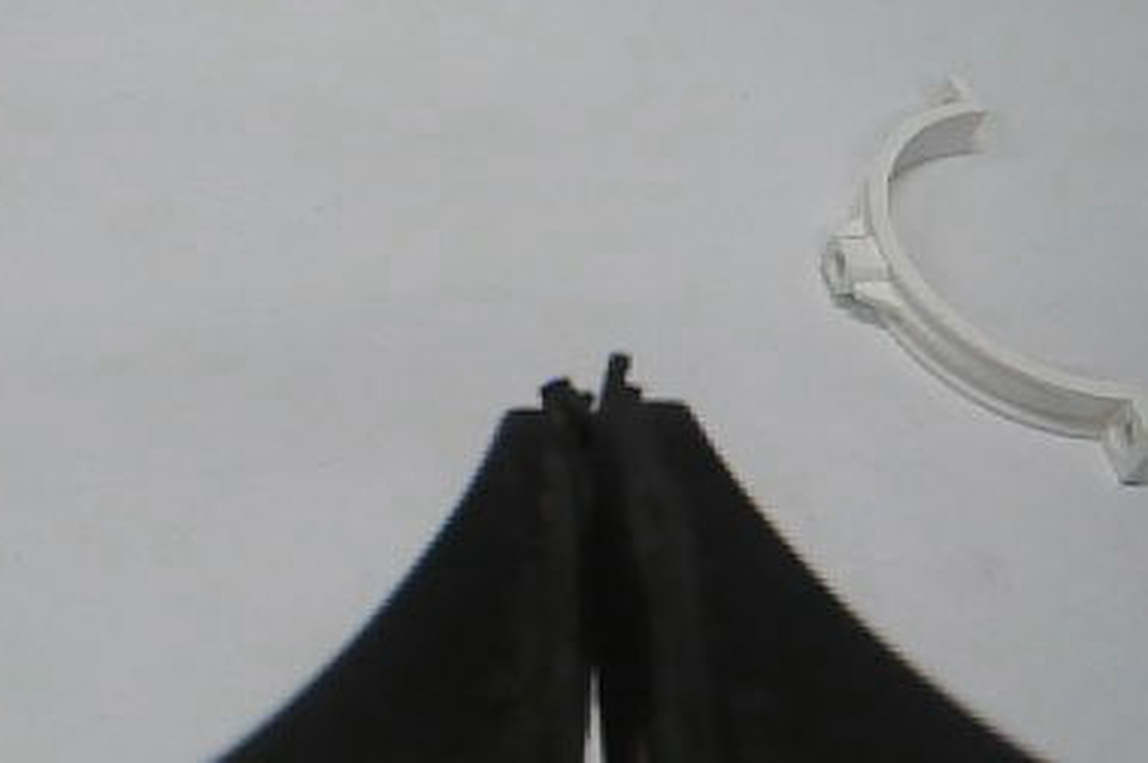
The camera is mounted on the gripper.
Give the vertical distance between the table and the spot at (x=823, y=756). approx. 0.262 m
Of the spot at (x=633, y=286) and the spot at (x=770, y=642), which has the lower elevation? the spot at (x=633, y=286)
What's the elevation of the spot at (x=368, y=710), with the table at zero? approx. 0.254 m
